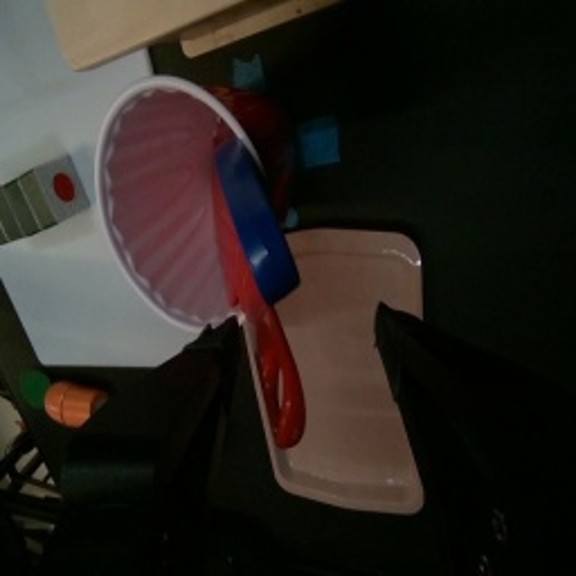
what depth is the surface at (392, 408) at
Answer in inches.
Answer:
About 12.1 inches
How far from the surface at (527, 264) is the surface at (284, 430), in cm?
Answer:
About 21.2 centimetres
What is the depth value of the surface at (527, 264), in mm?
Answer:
About 236 millimetres
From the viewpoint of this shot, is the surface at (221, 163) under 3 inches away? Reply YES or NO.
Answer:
NO
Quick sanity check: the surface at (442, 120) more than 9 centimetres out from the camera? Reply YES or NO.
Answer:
YES
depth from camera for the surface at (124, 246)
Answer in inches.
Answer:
About 7.6 inches
